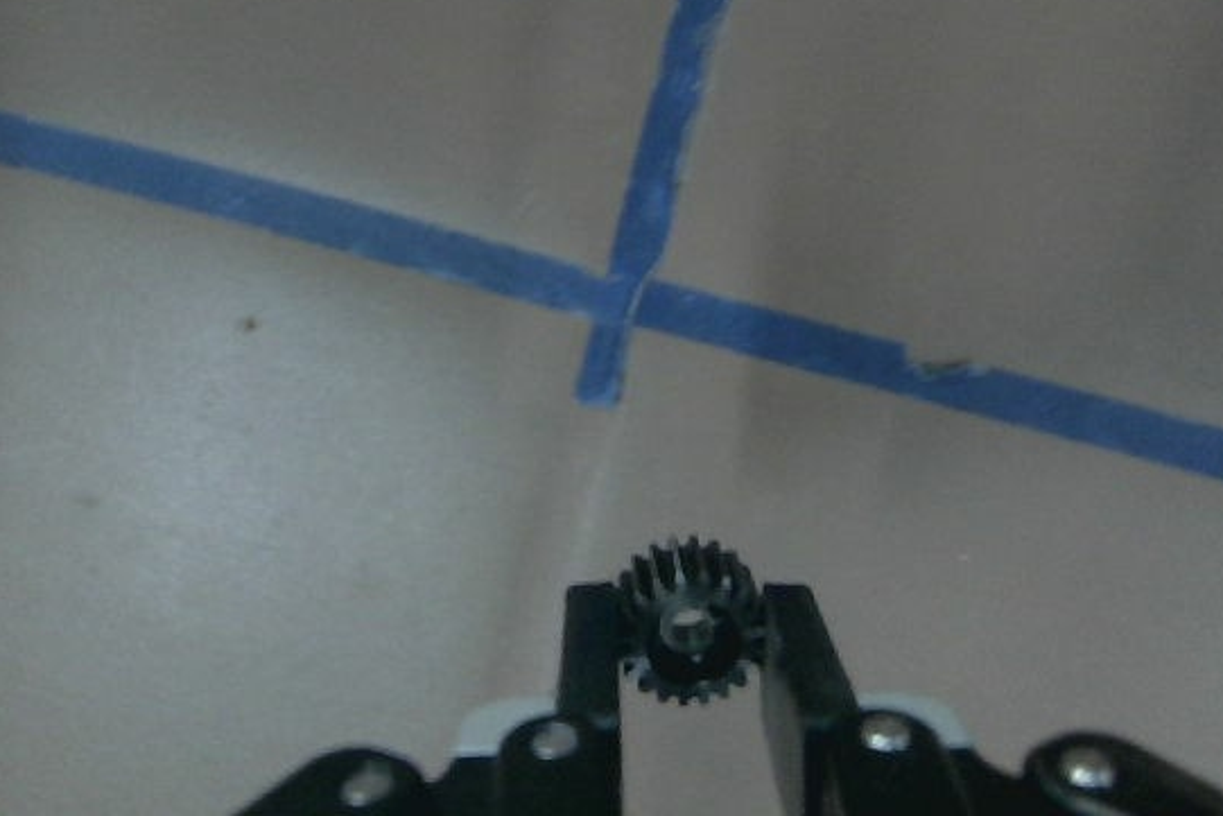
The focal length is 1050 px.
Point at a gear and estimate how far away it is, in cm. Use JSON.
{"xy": [688, 595], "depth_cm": 15.3}
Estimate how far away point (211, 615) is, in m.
0.219
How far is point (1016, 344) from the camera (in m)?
0.203
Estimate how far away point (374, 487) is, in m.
0.213
